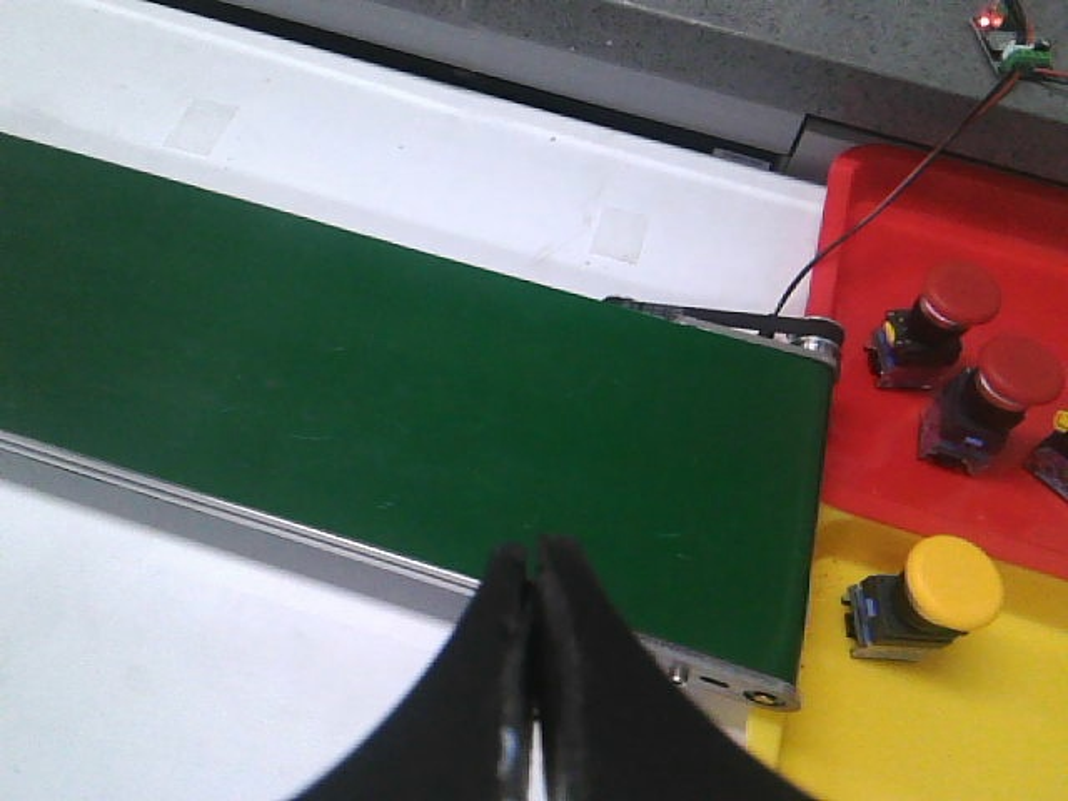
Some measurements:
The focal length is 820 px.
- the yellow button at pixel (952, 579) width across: 0.037 m
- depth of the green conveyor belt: 0.361 m
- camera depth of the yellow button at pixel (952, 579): 0.326 m
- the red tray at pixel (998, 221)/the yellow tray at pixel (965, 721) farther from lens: the red tray
